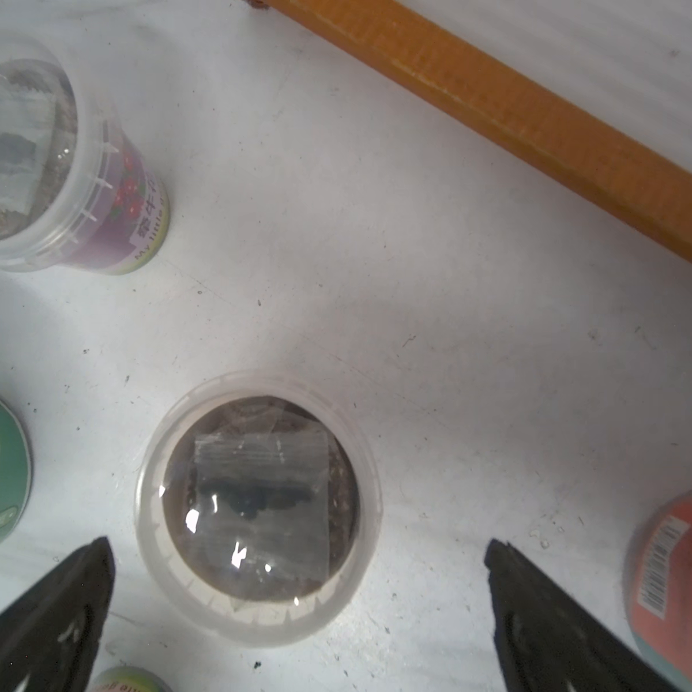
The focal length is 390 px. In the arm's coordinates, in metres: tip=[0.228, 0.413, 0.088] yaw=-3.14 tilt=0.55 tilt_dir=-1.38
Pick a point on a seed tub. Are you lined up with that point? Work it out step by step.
Seed tub: at (259, 509)
Where the gripper would land: (302, 550)
Error right in the picture ≈ -0.012 m
Error up in the picture ≈ 0.009 m
Picture right, in the arm's axes = (cos(yaw), sin(yaw)) = (cos(-3.14), sin(-3.14)) = (-1.000, -0.002)
Picture up, in the arm's axes = (-sin(yaw), cos(yaw)) = (0.002, -1.000)
Move = error right · picture right + error up · picture up = -0.012 · (-1.000, -0.002) + 0.009 · (0.002, -1.000) = (0.012, -0.009) m
Goal = tip + move = (0.228, 0.413) + (0.012, -0.009) = (0.240, 0.404) m
Distance to move = √(0.012² + (-0.009)²) = 0.015 m
Lined up (within 0.02 m)? 0.015 < 0.02, so yes
